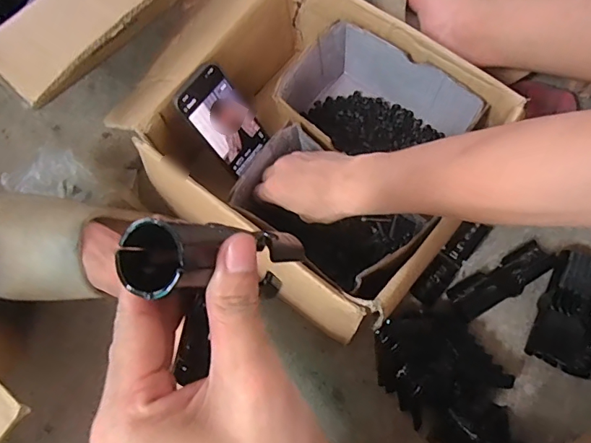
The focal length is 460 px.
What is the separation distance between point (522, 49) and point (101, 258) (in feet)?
1.678

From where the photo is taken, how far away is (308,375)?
1.746ft

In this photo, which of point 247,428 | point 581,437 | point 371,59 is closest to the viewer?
point 247,428

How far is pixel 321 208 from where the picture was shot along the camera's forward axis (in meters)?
0.456

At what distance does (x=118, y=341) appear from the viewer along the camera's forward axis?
18.2 centimetres

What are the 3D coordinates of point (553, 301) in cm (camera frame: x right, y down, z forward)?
(29.0, 9.0, 52.0)

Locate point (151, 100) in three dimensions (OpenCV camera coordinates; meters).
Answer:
(-0.161, -0.135, 0.518)

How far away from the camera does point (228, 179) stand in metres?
0.586

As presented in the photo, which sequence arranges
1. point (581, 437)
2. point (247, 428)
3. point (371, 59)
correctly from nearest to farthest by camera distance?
point (247, 428)
point (581, 437)
point (371, 59)

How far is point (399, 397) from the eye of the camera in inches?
20.12

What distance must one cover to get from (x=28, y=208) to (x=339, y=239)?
12.92 inches

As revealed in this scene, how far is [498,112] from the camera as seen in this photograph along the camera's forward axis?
1.680ft

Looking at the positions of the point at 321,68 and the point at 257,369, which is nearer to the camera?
the point at 257,369

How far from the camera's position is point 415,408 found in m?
0.493

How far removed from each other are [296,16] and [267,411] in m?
0.572

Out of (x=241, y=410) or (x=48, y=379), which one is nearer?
(x=241, y=410)

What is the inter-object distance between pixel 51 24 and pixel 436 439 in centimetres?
62.6

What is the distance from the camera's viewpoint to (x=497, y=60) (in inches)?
21.69

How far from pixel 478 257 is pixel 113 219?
1.408ft

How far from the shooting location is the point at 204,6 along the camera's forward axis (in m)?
0.590

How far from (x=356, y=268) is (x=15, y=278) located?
35.0cm

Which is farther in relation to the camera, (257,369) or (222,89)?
(222,89)

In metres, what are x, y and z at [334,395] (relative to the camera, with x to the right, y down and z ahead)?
(0.044, 0.198, 0.524)
